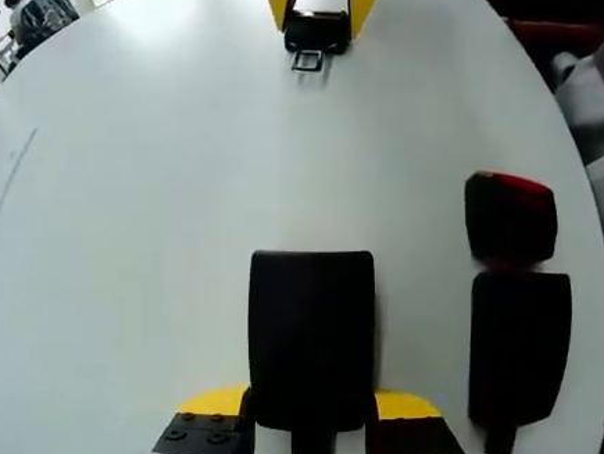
Compare the point at <243, 0> with the point at <93, 258>: which one is closer to the camera?
=> The point at <93, 258> is the nearer one.
Is it the point at <124, 247> or the point at <488, 265> that's closer to the camera?
=> It's the point at <488, 265>.
the camera and the point at <257, 238> more than 3 inches apart?
=> Yep
Could you tell me how far apart the point at <257, 238> and the point at <465, 354> really are? Use inches.
=> About 4.9 inches.
